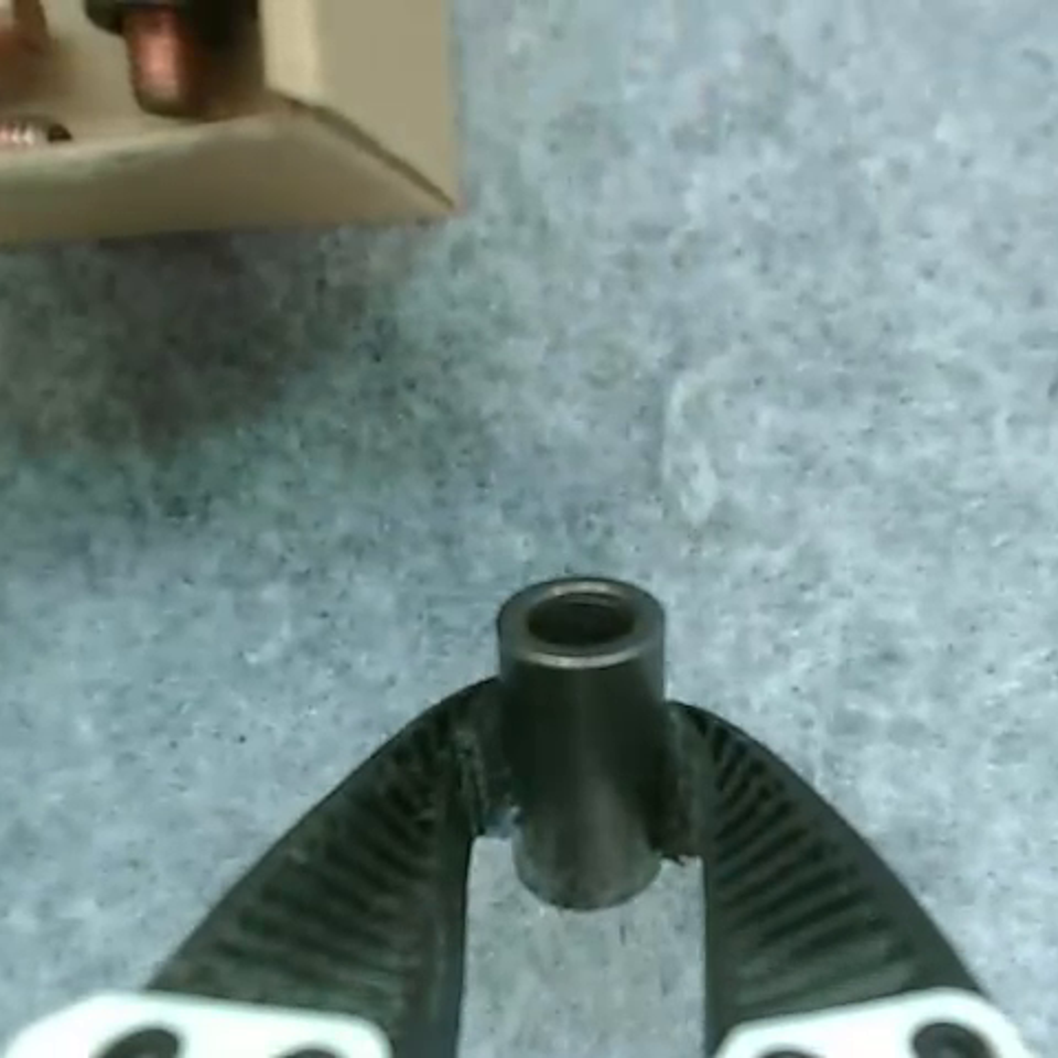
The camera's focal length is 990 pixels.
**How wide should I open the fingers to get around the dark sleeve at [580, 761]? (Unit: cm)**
About 2.0cm across.

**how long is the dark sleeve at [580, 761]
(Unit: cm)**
Probably 3.9cm.

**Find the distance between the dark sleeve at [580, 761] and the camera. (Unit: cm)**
I'd say 11.0cm.

